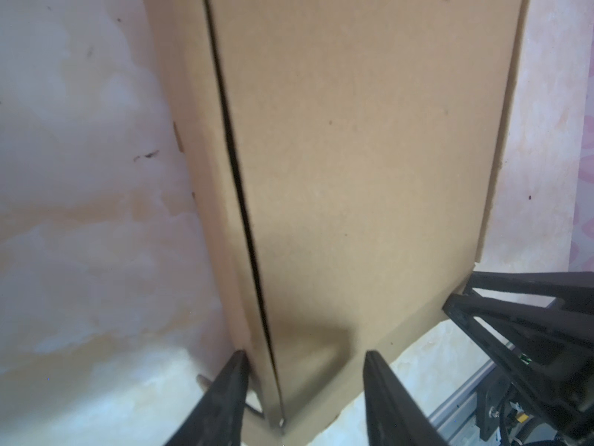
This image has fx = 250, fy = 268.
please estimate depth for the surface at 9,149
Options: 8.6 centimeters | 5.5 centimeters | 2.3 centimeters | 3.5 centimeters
8.6 centimeters
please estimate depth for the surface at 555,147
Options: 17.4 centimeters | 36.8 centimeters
36.8 centimeters
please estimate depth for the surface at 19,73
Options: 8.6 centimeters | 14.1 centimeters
8.6 centimeters
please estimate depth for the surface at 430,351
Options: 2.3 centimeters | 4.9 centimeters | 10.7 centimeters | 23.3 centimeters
23.3 centimeters
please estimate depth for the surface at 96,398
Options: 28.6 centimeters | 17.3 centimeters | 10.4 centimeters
10.4 centimeters
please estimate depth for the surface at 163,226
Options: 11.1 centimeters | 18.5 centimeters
11.1 centimeters
